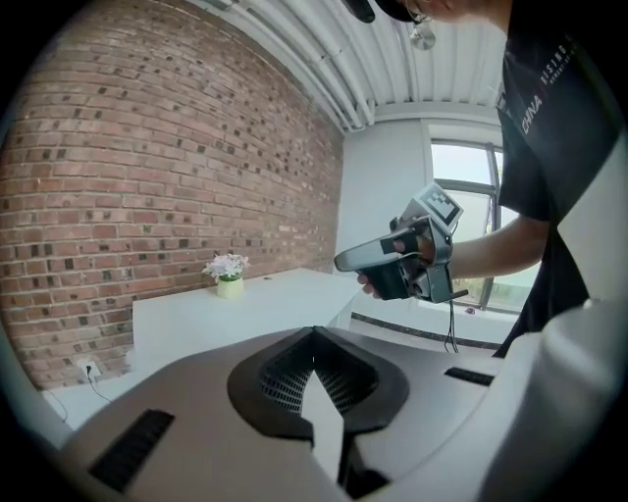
Input: Would you say point (374, 311) lies more than 80cm from where the camera is? Reply YES or NO.
Output: YES
Input: Say whether the small flower pot at (227, 275) is located less than 20cm from the camera that shot this. Reply YES or NO.
Output: NO
Input: What's the depth to the desk at (256, 306) in cm?
Output: The desk at (256, 306) sits about 58.6cm away.
Input: How far back from the lens is point (448, 297) in cm?
Output: It's roughly 15.2cm from the lens.
Input: depth of point (212, 194)
[cm]
Output: I'd estimate 66.0cm.
Input: Okay, point (225, 266) versus point (248, 324): which one's closer to the camera?
Output: The closer one is point (248, 324).
Input: So how far away from us is point (216, 134) in this picture in cm?
Output: That's 58.5cm.
Input: how far away is point (286, 303) from the camera in this shot
[cm]
Output: I'd estimate 65.4cm.
